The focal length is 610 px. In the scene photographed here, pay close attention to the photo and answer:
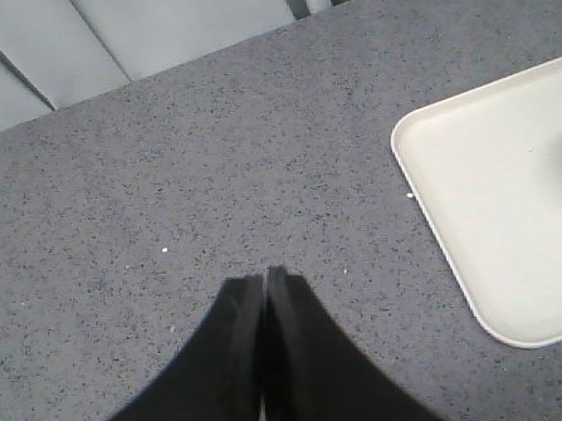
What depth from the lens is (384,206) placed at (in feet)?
1.654

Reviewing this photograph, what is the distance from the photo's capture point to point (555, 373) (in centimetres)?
40.8

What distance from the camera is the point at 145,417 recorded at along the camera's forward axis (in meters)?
0.070

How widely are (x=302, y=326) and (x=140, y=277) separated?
0.447 meters

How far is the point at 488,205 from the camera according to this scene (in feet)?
1.576

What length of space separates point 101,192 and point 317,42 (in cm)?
26.4

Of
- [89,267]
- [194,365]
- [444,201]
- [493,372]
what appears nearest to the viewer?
[194,365]

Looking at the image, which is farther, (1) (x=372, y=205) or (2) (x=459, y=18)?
(2) (x=459, y=18)

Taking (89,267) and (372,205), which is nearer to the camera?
(372,205)

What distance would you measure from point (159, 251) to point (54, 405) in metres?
0.142

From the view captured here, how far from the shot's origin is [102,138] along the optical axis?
0.624 metres

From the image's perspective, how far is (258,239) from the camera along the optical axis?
0.516m

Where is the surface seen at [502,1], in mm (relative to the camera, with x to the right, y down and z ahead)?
(212, -201, 592)

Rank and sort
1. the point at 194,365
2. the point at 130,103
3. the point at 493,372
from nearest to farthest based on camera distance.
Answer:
the point at 194,365 < the point at 493,372 < the point at 130,103

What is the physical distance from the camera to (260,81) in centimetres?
61.5

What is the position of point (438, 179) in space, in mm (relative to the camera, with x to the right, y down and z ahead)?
(127, -26, 503)

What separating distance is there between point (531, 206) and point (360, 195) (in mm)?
130

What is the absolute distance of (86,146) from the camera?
2.048ft

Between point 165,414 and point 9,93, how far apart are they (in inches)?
25.01

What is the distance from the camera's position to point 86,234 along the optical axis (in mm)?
563

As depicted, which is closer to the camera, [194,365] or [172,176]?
[194,365]

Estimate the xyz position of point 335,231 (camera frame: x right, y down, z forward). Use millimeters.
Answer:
(44, 17, 502)

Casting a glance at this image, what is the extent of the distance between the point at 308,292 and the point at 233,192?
17.40 inches
